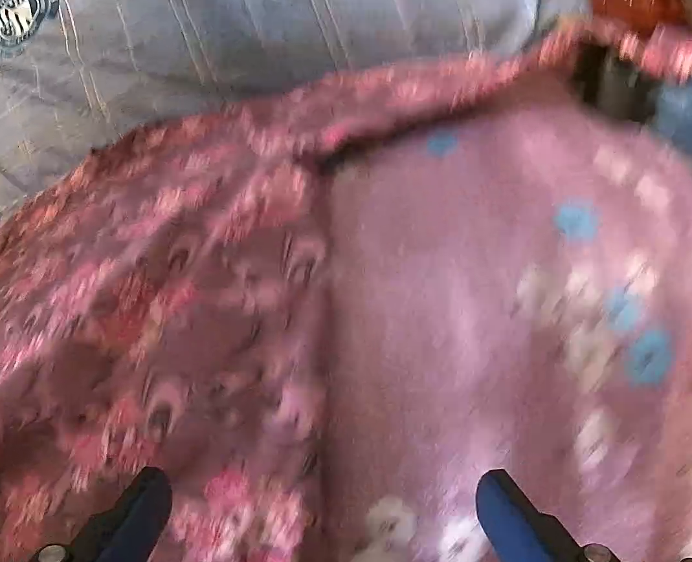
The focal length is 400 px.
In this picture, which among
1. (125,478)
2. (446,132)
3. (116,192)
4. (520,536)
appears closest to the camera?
(520,536)

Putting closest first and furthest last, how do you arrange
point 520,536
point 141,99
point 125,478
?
1. point 520,536
2. point 125,478
3. point 141,99

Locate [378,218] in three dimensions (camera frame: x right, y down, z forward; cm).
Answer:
(1.8, -3.5, 21.8)

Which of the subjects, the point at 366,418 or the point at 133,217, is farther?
the point at 133,217

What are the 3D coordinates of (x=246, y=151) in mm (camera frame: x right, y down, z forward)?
(-78, -108, 304)

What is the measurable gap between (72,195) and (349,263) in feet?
1.198

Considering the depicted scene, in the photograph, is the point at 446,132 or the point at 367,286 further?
the point at 446,132

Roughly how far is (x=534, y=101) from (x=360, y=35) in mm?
204

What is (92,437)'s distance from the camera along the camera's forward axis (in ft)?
0.532

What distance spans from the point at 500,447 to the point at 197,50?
0.476m

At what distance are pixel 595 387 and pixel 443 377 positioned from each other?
0.230 feet

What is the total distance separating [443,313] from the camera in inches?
6.88

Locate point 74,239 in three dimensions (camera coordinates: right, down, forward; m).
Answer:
(-0.241, -0.049, 0.295)

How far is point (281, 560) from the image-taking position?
11.7 cm

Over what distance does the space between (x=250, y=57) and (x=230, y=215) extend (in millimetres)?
277

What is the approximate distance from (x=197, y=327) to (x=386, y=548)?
0.132 m

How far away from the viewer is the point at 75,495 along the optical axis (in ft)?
0.464

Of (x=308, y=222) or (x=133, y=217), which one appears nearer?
(x=308, y=222)

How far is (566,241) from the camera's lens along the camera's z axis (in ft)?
0.611

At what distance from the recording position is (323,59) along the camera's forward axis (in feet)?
1.298

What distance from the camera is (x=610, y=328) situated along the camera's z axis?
15.5 cm

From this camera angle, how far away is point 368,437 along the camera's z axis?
149mm

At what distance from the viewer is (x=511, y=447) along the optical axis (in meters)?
0.135
